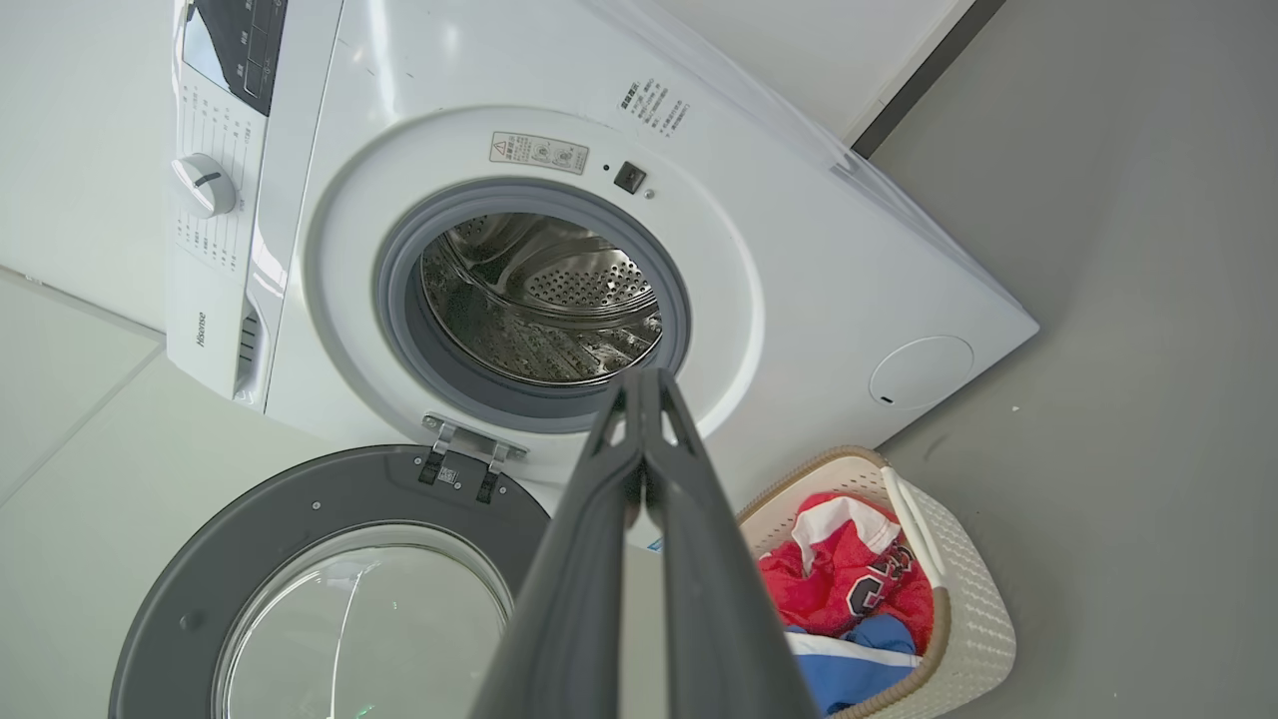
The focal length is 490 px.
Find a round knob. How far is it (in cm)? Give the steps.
Location: (202, 181)
Endpoints: (192, 155), (214, 216)
Apparent size = sqrt((214 - 192)**2 + (216 - 155)**2) = 65 px
True size ~ 5.3 cm
Depth = focal length * true size / apparent size = 490 * 5.3 / 65 = 40.0 cm
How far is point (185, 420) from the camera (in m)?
1.091
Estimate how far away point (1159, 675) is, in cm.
34.7
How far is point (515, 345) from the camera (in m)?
0.898
